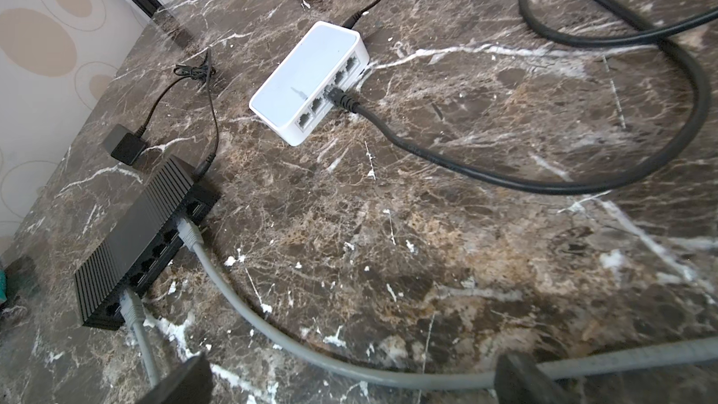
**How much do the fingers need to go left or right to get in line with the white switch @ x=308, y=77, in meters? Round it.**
0.04m left

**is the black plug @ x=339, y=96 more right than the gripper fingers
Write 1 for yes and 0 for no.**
0

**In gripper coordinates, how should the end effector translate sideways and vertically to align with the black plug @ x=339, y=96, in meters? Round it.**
0.01m left, 0.05m up

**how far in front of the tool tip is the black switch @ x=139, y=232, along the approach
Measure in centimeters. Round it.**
approx. 16cm

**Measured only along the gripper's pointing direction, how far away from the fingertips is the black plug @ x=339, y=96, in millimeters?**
approx. 188mm

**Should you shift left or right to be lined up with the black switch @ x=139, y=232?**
left

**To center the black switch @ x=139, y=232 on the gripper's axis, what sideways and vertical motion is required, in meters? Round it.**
0.19m left, 0.05m down

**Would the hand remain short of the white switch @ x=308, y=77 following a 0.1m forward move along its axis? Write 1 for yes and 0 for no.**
1

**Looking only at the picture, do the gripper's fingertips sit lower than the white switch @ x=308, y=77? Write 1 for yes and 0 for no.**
1

